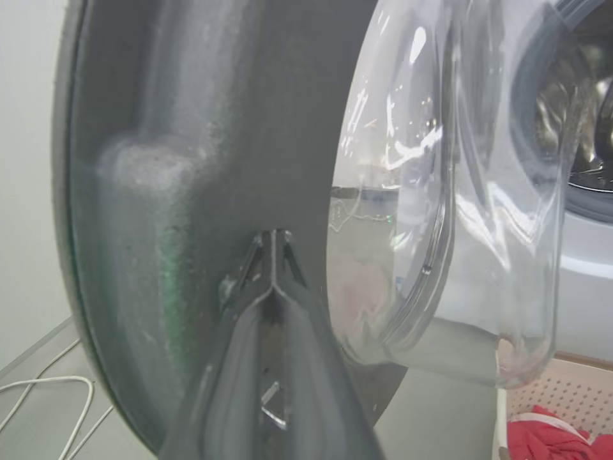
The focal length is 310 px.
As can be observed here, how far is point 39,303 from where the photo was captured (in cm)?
81.1

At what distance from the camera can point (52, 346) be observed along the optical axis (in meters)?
0.868

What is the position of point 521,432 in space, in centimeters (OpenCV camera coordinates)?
(30.4, 28.7, 46.4)

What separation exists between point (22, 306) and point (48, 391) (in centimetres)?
23.7

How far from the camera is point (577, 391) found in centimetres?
49.3

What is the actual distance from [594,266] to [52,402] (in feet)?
3.689

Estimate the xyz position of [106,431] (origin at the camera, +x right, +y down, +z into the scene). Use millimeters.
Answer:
(-414, 421, 619)

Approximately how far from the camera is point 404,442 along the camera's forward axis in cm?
54.3

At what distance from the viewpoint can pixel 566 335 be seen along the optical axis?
1.858 feet

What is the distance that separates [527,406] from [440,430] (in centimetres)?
14.3

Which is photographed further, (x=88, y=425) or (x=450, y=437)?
(x=88, y=425)

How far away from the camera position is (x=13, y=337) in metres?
0.777

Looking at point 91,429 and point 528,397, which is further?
point 91,429

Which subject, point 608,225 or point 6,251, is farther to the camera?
point 6,251

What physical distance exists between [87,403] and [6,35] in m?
0.848

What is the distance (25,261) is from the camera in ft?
2.469

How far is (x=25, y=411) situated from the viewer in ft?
2.254

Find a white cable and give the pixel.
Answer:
(65,377)
